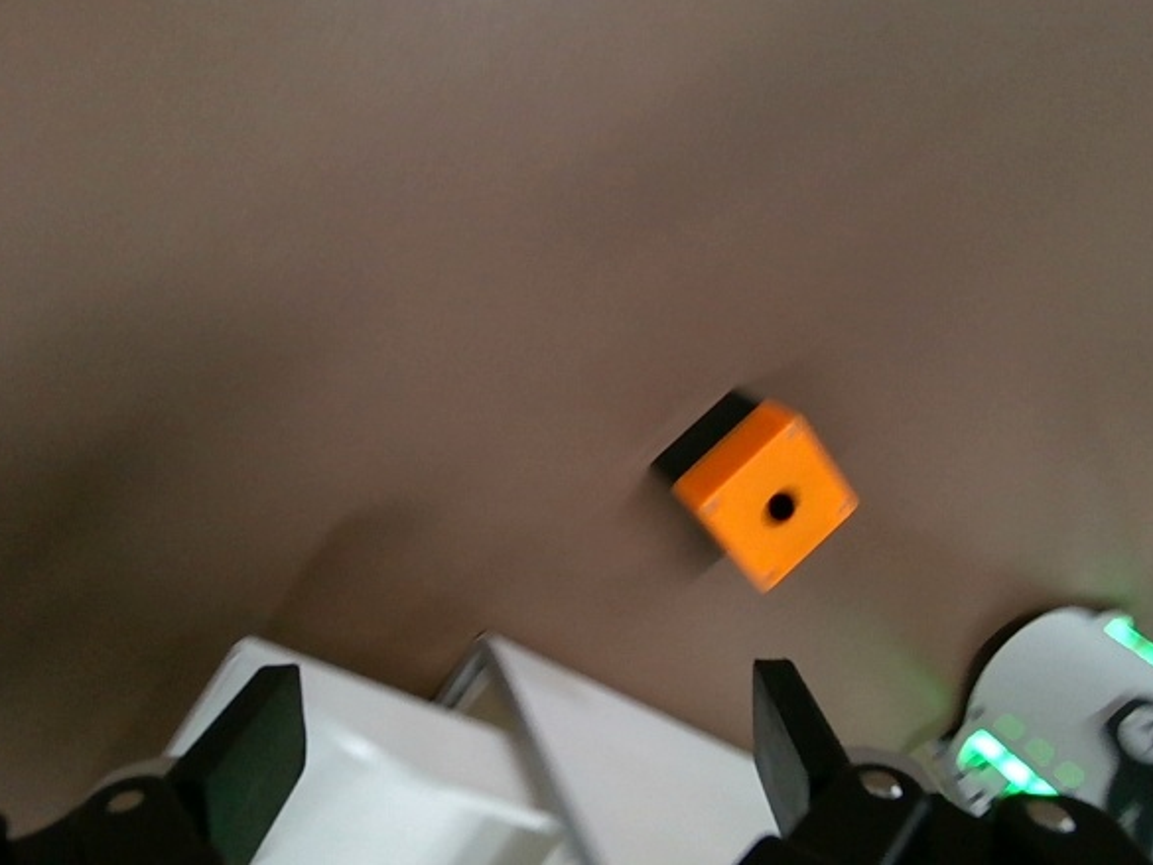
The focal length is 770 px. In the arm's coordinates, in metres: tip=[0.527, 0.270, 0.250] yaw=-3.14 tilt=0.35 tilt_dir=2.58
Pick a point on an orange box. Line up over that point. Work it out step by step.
Orange box: at (751, 469)
Spot straight below the gripper: (407, 373)
Error right in the image ≈ 0.170 m
Error up in the image ≈ -0.054 m
Image right, in the arm's axes = (cos(yaw), sin(yaw)) = (cos(-3.14), sin(-3.14)) = (-1.000, -0.002)
Image up, in the arm's axes = (-sin(yaw), cos(yaw)) = (0.002, -1.000)
Move = error right × image right + error up × image up = 0.170 × (-1.000, -0.002) + (-0.054) × (0.002, -1.000) = (-0.170, 0.054) m
Target = tip + move = (0.527, 0.270) + (-0.170, 0.054) = (0.357, 0.324) m
Length of the move = √((-0.170)² + 0.054²) = 0.178 m
Lined up to begin with (within 0.02 m)? 0.178 ≥ 0.02, so no
